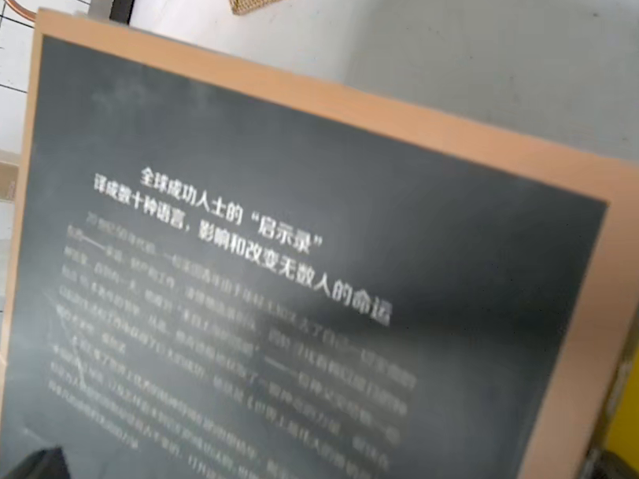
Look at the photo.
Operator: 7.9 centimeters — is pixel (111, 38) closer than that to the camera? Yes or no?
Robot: No
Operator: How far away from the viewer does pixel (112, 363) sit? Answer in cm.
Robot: 12.4
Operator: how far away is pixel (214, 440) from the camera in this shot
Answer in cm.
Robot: 11.3
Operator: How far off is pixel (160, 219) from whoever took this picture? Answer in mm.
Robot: 113
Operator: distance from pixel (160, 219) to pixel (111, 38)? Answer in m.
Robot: 0.039
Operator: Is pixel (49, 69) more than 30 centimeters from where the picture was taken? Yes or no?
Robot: No
